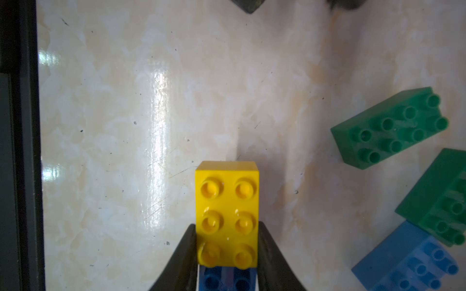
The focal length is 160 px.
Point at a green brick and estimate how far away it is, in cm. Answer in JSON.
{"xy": [405, 119], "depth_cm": 11.2}
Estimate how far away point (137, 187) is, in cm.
14.4
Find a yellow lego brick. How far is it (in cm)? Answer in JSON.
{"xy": [227, 181], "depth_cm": 8.0}
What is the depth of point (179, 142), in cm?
14.0
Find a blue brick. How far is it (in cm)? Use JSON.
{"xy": [219, 278], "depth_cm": 8.0}
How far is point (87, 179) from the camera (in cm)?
14.5
